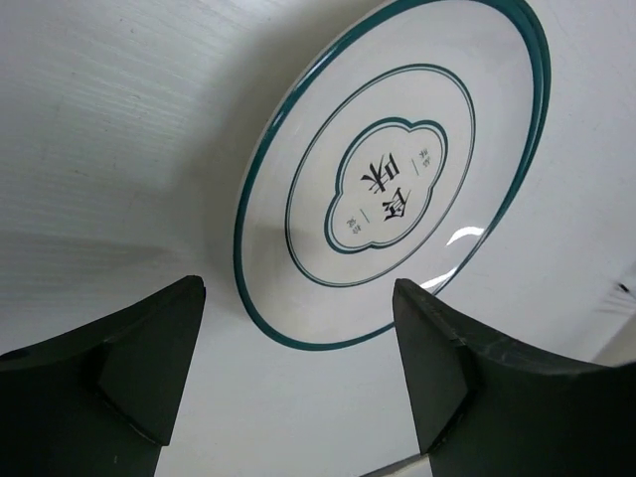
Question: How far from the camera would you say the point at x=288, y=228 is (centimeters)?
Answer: Approximately 16.5 cm.

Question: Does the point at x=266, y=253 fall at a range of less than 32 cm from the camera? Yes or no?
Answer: yes

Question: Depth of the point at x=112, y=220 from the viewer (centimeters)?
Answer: Somewhere near 14.4 cm.

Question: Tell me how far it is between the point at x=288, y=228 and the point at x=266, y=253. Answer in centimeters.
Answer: That's roughly 1.4 cm.

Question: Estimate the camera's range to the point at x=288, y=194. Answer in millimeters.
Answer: Looks like 157 mm.

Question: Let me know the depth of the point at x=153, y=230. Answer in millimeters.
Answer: About 154 mm from the camera.

